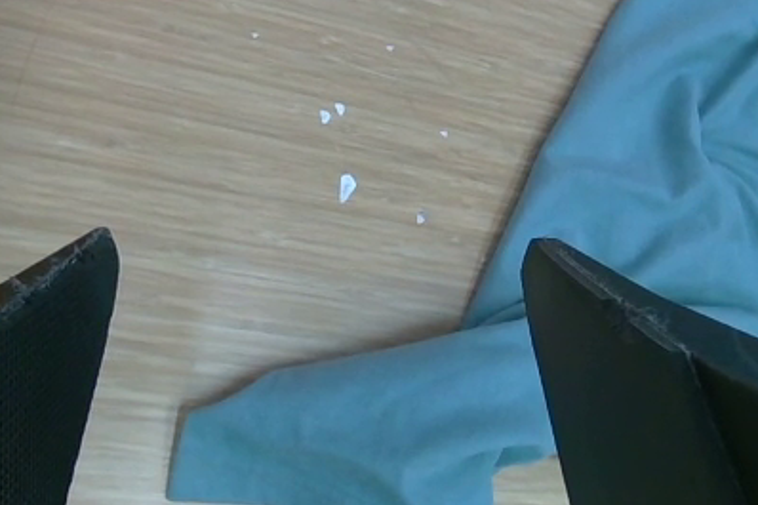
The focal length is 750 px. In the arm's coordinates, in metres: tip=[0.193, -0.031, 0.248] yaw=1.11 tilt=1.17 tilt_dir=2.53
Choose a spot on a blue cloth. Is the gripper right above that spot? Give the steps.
Blue cloth: pixel (736, 149)
Where the gripper would land: (175, 318)
Error right in the picture ≈ 0.352 m
Error up in the picture ≈ 0.110 m
Picture right, in the arm's axes = (cos(yaw), sin(yaw)) = (cos(1.11), sin(1.11)) = (0.445, 0.896)
Picture up, in the arm's axes = (-sin(yaw), cos(yaw)) = (-0.896, 0.445)
Move = error right × picture right + error up × picture up = 0.352 × (0.445, 0.896) + 0.110 × (-0.896, 0.445) = (0.058, 0.364) m
Target = tip + move = (0.193, -0.031) + (0.058, 0.364) = (0.251, 0.333) m
Length of the move = √(0.058² + 0.364²) = 0.369 m
Lined up (within 0.02 m)? 0.369 ≥ 0.02, so no
